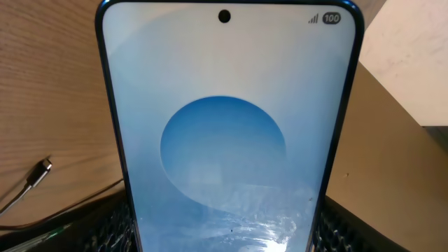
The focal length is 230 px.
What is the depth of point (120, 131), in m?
0.075
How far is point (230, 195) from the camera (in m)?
0.084
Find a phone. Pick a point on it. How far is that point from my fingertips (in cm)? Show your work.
Where the fingertips would meet: pixel (223, 206), depth ≈ 9.5 cm
Phone: pixel (229, 73), depth ≈ 6.7 cm
Forward = object depth - fingertip depth = 6.7 - 9.5 = -2.8 cm
Right of the fingertips ≈ 0.2 cm
Down from the fingertips ≈ -4.9 cm
Total distance = √(forward² + right² + down²) = √((-2.8)² + 0.2² + (-4.9)²) = 5.6 cm
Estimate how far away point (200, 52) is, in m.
0.065
